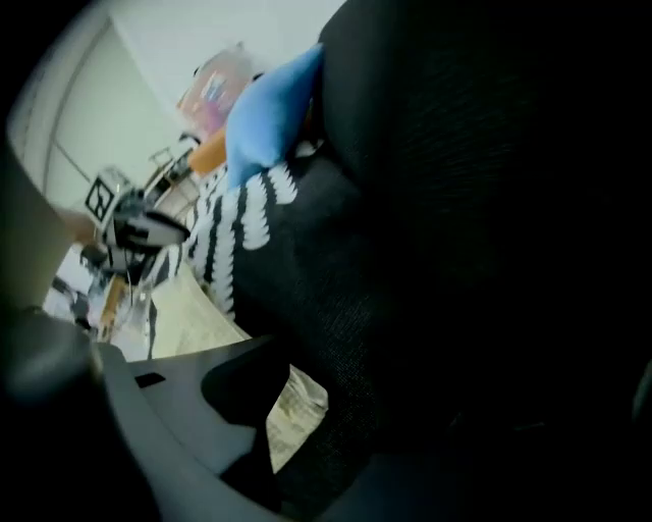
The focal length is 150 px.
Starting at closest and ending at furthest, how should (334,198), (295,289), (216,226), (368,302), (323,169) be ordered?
(368,302) < (295,289) < (334,198) < (323,169) < (216,226)

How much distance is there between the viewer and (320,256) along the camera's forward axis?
0.154 metres

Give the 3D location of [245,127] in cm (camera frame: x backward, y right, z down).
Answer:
(-20.5, -15.0, -23.8)

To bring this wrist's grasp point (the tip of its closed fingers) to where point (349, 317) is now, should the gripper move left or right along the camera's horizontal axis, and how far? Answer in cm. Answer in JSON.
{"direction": "right", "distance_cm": 2.4}

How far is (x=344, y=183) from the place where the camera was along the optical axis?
17.7 centimetres

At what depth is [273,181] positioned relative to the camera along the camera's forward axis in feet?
0.862

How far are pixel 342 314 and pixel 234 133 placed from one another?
37.3 centimetres

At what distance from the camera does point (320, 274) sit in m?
0.145

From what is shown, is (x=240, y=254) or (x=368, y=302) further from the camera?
(x=240, y=254)

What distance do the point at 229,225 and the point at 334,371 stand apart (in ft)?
0.890

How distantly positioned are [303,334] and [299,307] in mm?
25

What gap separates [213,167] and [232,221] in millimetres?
569

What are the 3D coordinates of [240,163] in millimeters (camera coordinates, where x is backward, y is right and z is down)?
(-279, -193, -214)

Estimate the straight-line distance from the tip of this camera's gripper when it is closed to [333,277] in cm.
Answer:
5.1

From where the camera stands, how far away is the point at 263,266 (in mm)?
178

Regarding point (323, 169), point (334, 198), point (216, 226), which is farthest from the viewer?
point (216, 226)

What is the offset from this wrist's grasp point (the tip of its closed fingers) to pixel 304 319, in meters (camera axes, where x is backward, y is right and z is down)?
(-0.024, -0.015, -0.001)

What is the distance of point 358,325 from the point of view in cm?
11.3

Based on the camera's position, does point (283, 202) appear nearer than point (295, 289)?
No

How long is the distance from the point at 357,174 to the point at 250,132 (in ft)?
0.709

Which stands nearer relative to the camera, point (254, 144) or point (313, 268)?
point (313, 268)

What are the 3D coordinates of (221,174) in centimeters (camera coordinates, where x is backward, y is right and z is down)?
(-52.3, -45.1, -36.3)

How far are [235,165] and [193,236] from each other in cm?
18.5

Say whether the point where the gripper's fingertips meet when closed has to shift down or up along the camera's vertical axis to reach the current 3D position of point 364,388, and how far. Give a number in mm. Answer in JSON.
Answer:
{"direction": "down", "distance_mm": 37}

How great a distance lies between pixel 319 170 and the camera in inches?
8.46

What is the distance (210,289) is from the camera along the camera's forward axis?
19.0 cm

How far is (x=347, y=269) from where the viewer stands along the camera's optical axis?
13.7 cm
